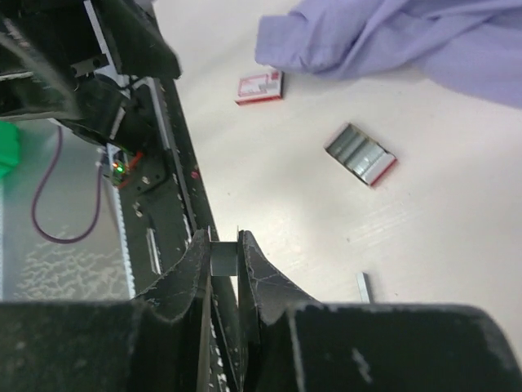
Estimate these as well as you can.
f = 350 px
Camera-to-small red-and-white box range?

47.4 centimeters

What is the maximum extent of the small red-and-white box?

6.3 centimeters

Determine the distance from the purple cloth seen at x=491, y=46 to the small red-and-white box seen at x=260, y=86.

25.1 centimeters

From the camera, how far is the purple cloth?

31.8 centimeters

